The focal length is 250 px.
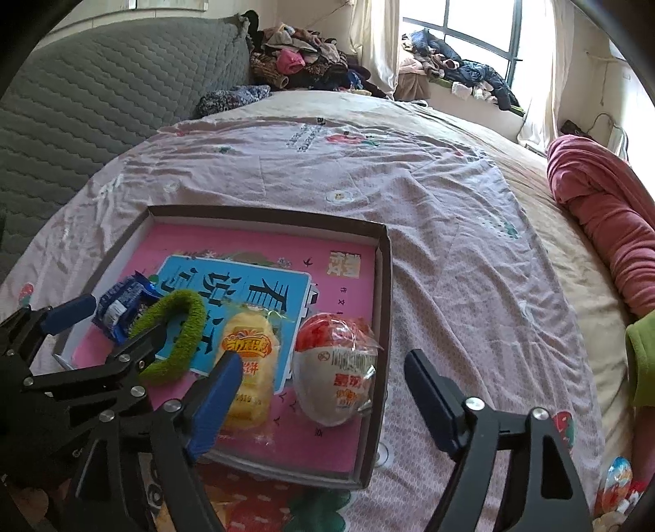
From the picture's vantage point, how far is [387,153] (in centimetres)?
42.1

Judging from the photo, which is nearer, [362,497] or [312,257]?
[362,497]

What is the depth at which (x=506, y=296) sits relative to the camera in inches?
8.75

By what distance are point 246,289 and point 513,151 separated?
1145mm

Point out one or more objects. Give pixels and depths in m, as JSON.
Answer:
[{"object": "red-and-white wrapped egg-shaped snack", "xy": [337, 368], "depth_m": 0.130}]

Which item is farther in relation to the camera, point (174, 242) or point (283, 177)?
point (283, 177)

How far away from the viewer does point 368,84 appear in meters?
1.41

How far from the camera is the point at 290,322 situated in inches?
7.94

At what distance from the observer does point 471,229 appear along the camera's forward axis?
287 mm

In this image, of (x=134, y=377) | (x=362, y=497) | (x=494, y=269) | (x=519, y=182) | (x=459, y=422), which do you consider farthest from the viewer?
(x=519, y=182)

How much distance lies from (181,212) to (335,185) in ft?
0.67

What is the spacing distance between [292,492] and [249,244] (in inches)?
9.05

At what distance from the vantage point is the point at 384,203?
29.7 cm

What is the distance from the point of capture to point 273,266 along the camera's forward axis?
0.779 ft

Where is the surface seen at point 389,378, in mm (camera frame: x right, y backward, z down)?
(49, -178, 70)

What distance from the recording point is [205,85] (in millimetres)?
751

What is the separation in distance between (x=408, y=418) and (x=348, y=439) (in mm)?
47

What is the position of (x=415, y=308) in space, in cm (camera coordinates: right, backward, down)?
(8.0, -21.3, 2.0)
